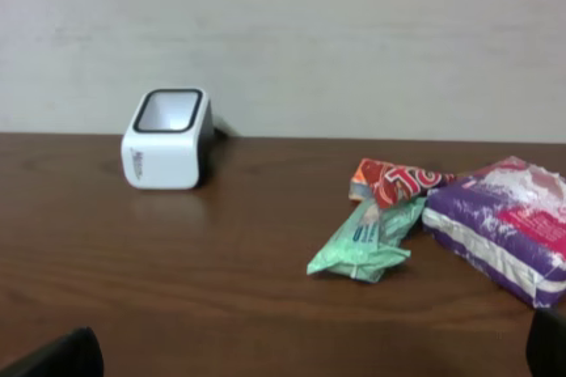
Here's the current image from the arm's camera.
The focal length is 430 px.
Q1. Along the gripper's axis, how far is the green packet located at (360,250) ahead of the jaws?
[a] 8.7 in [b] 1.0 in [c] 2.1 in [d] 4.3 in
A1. [a]

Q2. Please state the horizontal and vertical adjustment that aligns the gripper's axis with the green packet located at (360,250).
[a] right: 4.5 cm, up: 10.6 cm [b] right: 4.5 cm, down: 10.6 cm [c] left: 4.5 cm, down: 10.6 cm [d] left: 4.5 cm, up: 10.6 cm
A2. [b]

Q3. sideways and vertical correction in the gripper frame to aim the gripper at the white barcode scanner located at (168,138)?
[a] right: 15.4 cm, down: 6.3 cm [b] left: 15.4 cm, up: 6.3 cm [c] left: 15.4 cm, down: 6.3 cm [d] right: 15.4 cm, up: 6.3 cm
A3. [c]

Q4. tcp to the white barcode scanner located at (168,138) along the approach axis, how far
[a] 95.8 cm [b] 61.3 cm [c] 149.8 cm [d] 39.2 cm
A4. [d]

